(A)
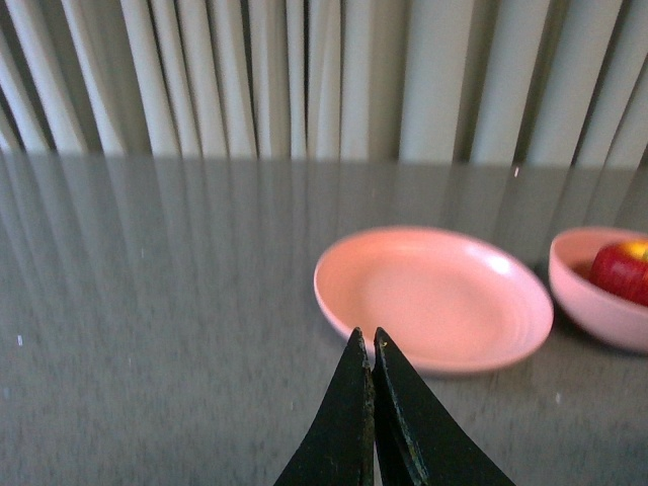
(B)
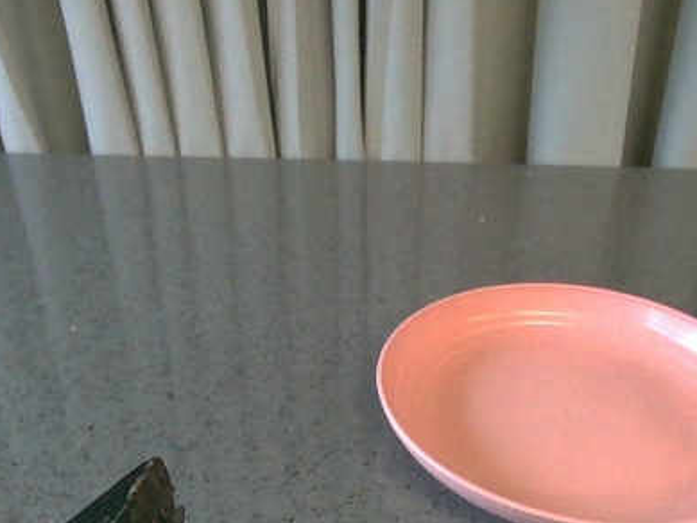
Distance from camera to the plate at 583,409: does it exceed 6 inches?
yes
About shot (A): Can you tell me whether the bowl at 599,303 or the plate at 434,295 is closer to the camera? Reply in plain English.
It's the bowl.
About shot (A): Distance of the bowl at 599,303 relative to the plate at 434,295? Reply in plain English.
Estimated: 5.0 inches.
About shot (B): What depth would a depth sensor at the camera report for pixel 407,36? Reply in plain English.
The camera is 26.6 inches from pixel 407,36.
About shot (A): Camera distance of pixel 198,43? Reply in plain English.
Looks like 24.3 inches.
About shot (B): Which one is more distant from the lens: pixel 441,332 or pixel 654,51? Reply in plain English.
I'd go with pixel 654,51.
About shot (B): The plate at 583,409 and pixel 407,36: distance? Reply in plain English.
Estimated: 17.1 inches.
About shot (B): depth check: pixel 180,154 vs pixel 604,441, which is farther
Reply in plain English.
The more distant is pixel 180,154.
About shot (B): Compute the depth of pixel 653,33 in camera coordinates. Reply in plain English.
Roughly 27.3 inches from the viewpoint.
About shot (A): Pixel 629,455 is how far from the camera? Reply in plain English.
The camera is 9.5 inches from pixel 629,455.
